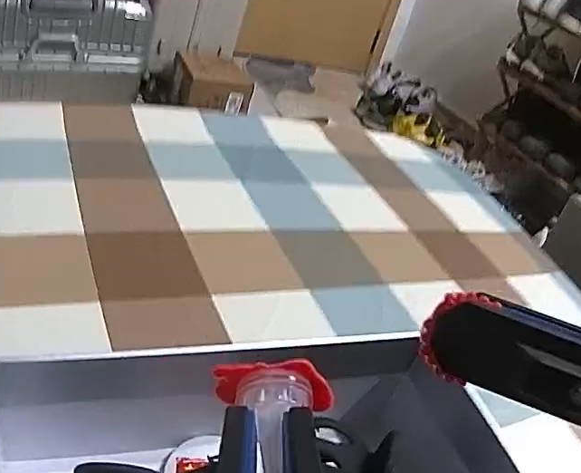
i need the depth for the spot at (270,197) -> around 42.6 centimetres
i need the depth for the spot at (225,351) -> around 19.6 centimetres
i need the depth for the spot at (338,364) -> around 22.6 centimetres
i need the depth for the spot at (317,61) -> around 242.2 centimetres
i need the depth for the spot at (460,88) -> around 218.7 centimetres
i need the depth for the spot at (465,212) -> around 52.1 centimetres
